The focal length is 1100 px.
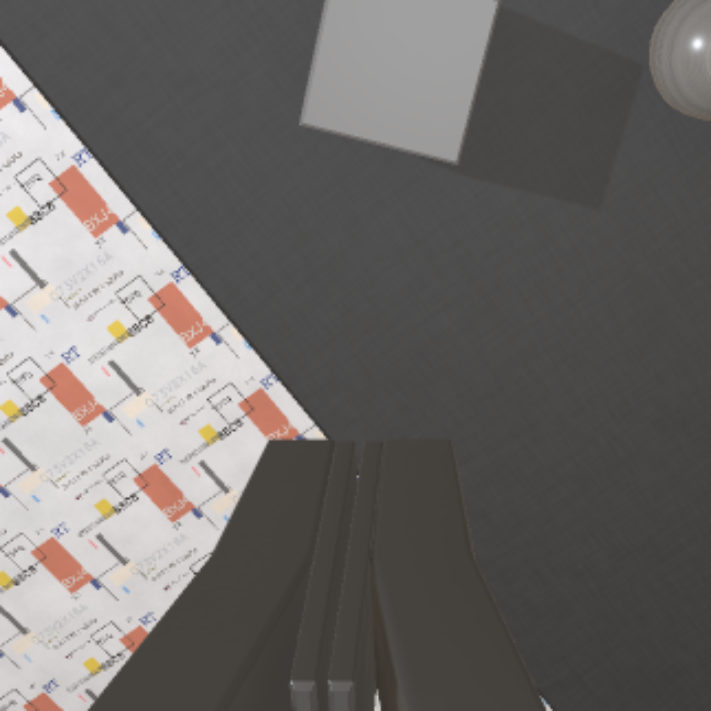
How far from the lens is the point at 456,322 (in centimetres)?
40.8

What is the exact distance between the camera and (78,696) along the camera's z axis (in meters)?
1.462

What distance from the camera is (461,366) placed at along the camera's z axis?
41.4 centimetres

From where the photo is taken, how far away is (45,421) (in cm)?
133.9

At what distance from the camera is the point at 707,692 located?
1.526ft

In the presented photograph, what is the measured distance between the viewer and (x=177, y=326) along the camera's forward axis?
1.306 m

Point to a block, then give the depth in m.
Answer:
[397, 58], 0.330 m

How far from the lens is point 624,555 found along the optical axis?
44.2 cm

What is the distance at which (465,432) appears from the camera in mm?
423
